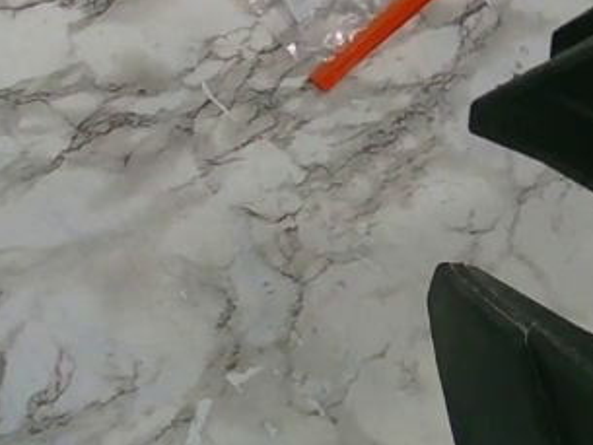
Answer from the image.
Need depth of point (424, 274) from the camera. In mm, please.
Somewhere near 428 millimeters.
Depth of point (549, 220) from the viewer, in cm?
47.0 centimeters.
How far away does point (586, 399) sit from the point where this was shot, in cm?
It's 9.3 centimeters away.
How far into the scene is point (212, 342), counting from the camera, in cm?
37.5 centimeters from the camera.
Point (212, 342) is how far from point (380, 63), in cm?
Around 18.2 centimeters, point to point.
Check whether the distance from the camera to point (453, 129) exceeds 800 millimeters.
no
